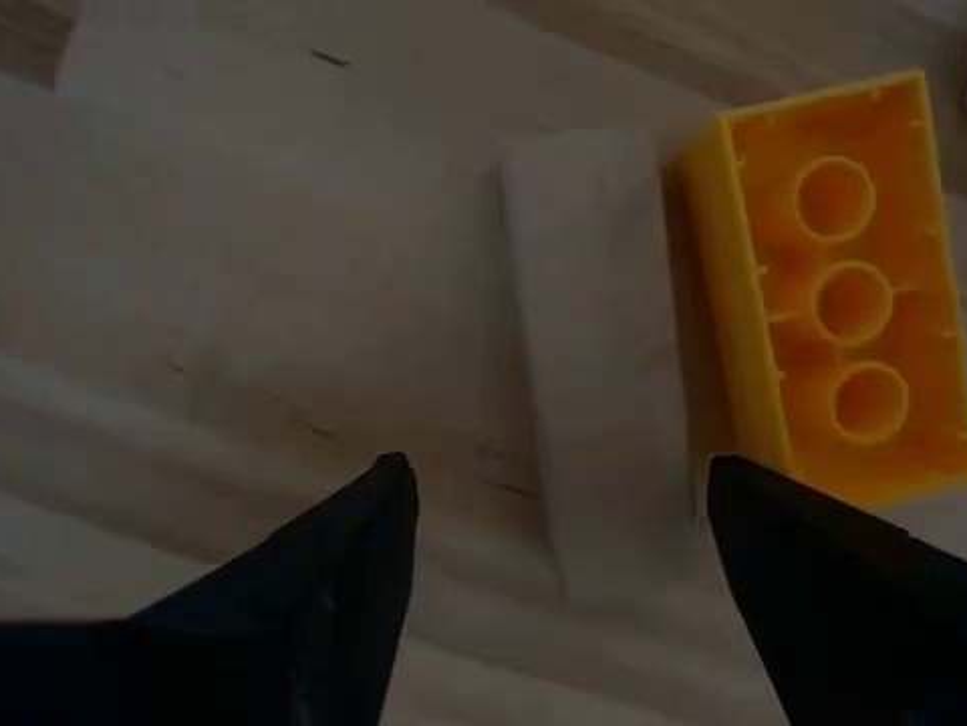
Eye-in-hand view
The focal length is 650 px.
Query: Scanning the picture right to left like Arabic text, which would you reach first, the yellow three-stud brick at column 851, row 293 or the tan wooden block at column 597, row 384?
A. the tan wooden block B. the yellow three-stud brick
Result: B
Query: Would pulling the tan wooden block at column 597, row 384 toward the yellow three-stud brick at column 851, row 293 mean dragging it to the left in the image?
A. yes B. no
Result: B
